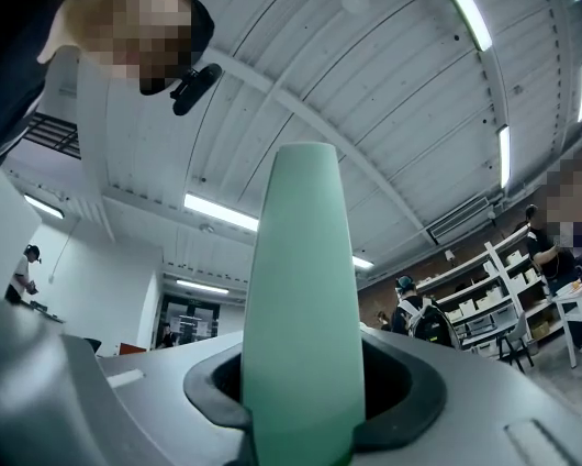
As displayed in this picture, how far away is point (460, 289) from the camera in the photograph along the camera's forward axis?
1931 millimetres

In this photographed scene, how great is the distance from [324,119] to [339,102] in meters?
0.225

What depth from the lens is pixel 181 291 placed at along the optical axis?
4.549 metres

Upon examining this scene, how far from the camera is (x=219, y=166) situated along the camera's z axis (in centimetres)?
181.1

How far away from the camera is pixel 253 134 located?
1558 millimetres

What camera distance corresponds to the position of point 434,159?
1.623 m

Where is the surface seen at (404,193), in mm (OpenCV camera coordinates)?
(1659, -605, 2098)

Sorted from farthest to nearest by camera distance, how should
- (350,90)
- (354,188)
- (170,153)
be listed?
(354,188) → (170,153) → (350,90)

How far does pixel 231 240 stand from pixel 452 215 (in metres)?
3.842

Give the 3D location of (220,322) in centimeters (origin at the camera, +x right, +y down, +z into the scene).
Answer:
(-228.8, 275.8, 470.6)

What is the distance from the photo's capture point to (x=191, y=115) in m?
1.353

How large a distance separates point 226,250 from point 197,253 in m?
0.689

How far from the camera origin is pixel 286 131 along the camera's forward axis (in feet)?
5.055

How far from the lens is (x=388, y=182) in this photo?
1.771m

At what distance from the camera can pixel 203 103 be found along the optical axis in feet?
4.199

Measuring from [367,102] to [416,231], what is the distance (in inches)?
101.86

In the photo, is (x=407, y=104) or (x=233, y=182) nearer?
(x=407, y=104)

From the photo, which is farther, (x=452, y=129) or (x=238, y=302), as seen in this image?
(x=238, y=302)

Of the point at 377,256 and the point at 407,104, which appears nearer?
the point at 407,104

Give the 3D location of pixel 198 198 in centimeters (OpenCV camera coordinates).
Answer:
(-96.3, -36.2, 163.7)

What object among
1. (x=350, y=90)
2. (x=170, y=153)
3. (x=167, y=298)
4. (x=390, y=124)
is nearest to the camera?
(x=350, y=90)

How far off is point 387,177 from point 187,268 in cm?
446.5

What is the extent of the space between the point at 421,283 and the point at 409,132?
8.501 feet
